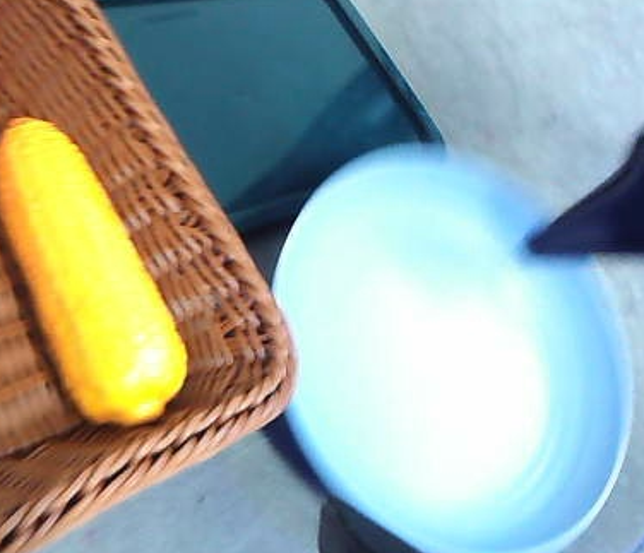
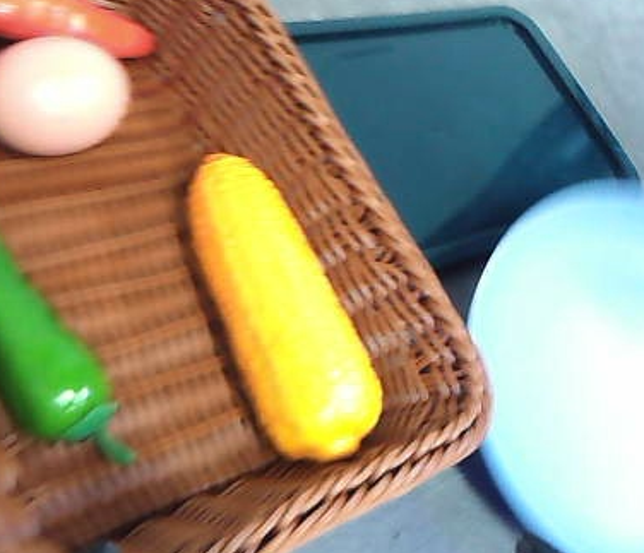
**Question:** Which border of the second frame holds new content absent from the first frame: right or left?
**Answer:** Left

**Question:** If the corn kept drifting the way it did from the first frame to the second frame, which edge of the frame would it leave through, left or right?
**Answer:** Right

